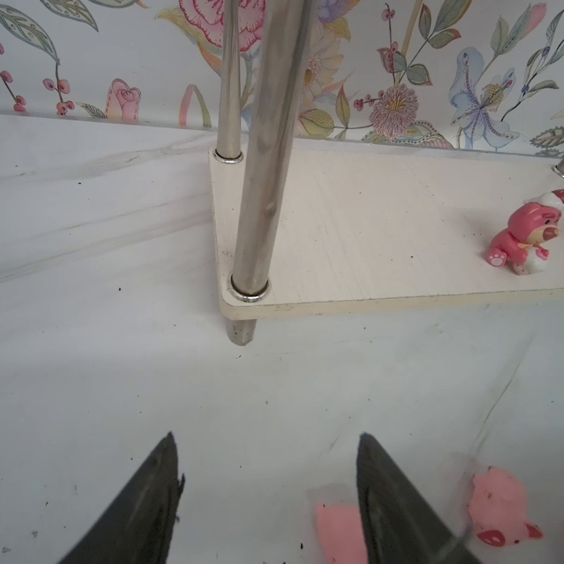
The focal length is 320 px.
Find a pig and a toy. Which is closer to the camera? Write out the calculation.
Pig: at (497, 506), depth ≈ 20.1 cm
Toy: at (515, 247), depth ≈ 27.3 cm
Compare the depths: 20.1 < 27.3
Answer: pig
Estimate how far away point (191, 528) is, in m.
0.191
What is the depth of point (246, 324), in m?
0.253
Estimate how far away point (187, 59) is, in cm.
45.6
